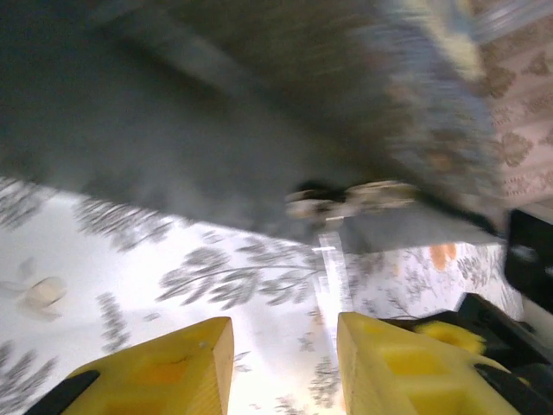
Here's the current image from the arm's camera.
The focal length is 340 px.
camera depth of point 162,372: 7 centimetres
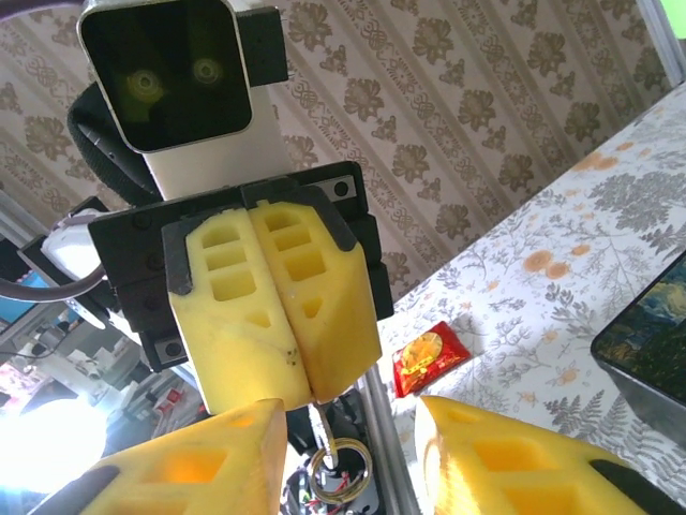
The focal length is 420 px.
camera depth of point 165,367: 16 centimetres
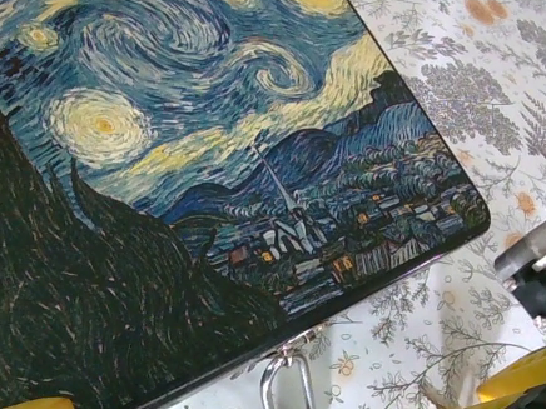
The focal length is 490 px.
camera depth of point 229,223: 17 centimetres
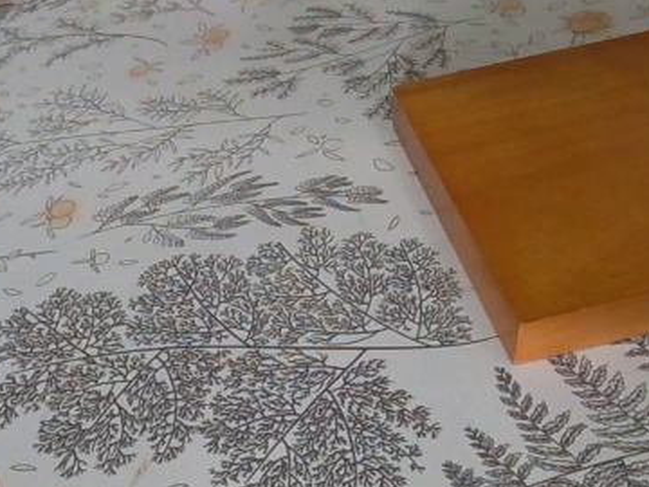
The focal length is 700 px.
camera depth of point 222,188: 27 centimetres
